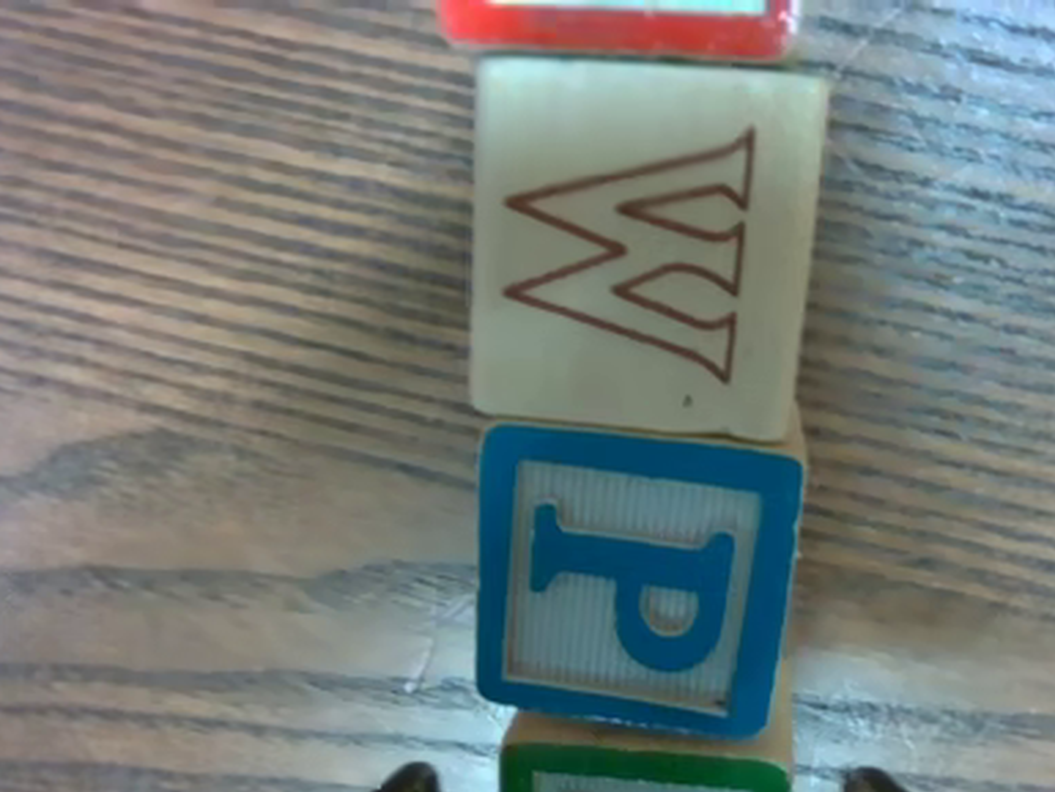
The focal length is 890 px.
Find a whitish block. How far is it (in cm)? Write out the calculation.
Position in the image: (648, 182)
Edges: (623, 425), (655, 68)
Span in the image = sqrt((655 - 623)^2 + (425 - 68)^2) = 358 px
True span ≈ 3.0 cm
Depth = focal length * true span / span in the image = 890 * 3.0 / 358 = 7.5 cm
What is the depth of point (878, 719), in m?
0.12
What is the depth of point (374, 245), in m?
0.11
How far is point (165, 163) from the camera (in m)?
0.11
